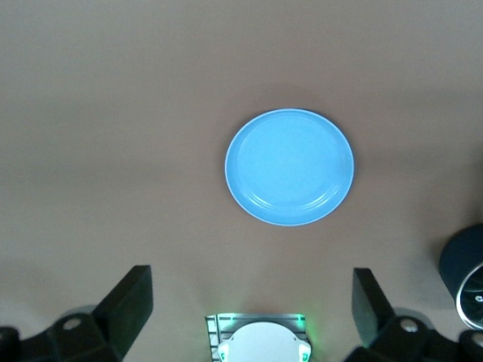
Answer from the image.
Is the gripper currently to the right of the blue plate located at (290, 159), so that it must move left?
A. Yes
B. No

B

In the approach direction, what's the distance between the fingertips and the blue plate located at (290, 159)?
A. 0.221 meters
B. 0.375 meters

B

